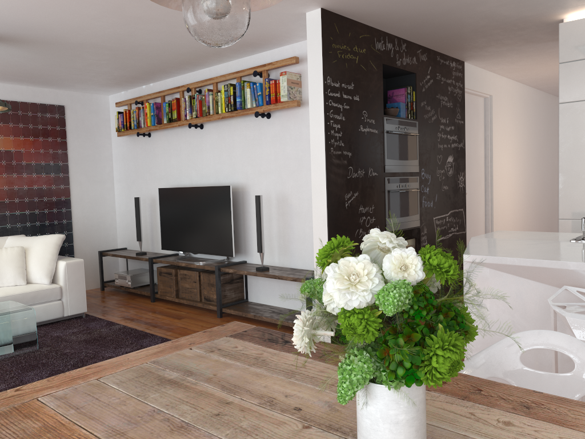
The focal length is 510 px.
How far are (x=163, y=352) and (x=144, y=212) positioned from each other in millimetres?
4901

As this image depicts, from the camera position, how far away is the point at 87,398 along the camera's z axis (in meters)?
1.31

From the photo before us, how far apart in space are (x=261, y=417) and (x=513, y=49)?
4.91 m

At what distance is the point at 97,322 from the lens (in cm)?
481

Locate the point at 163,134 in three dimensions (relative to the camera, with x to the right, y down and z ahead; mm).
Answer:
(-1504, -991, 5916)

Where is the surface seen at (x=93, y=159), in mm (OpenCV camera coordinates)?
(-2558, -777, 6529)

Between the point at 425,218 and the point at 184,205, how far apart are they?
2.50 metres

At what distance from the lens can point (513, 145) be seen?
665 cm

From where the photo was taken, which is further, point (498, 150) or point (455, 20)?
point (498, 150)

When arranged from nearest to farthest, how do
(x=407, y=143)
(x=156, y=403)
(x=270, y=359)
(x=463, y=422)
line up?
(x=463, y=422) → (x=156, y=403) → (x=270, y=359) → (x=407, y=143)

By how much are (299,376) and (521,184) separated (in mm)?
6397

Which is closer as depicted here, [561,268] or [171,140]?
[561,268]

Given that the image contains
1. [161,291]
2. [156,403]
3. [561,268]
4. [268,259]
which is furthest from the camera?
[161,291]

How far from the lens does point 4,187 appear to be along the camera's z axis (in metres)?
5.74

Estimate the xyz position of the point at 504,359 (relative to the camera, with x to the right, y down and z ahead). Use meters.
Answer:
(0.76, 0.50, 1.82)

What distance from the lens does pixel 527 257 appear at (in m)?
2.44

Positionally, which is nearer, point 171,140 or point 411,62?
point 411,62

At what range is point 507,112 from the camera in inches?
254

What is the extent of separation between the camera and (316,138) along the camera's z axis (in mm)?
3721

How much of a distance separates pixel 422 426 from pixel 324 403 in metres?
0.35

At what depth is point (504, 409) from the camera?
1162mm

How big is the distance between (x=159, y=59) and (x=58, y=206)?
2.46 meters

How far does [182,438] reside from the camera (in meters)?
1.08
